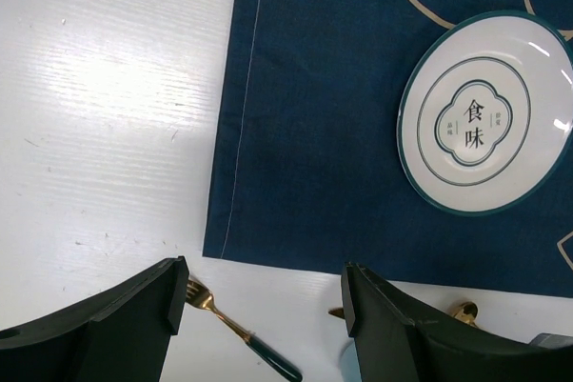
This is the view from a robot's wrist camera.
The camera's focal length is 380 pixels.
Operator: The gripper needs to line up with the placemat near (311, 192); what side-to-side move does that take? Answer in millimetres. Format: JSON Count left as positive.
Robot: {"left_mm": -37}
Operator: sideways offset the plate near (489, 105) vs gripper
Answer in millimetres. Format: JSON Count left as positive.
Robot: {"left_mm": -204}
Operator: Is 500 millimeters more than the distance from the fingertips to the fork near (199, 297)? Format: JSON
Robot: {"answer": true}
